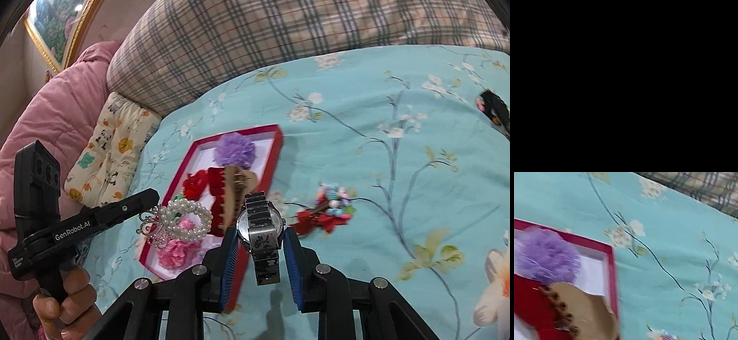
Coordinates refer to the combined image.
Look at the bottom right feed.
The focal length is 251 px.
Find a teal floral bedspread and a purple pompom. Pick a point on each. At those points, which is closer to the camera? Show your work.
Teal floral bedspread: pixel (695, 245), depth ≈ 43.3 cm
Purple pompom: pixel (546, 255), depth ≈ 27.9 cm
Depths: 27.9 < 43.3
Closer: purple pompom
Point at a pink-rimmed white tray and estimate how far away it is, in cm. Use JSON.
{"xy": [610, 277], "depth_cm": 31.4}
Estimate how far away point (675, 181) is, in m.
0.493
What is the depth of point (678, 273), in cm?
39.4
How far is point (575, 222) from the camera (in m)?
0.358
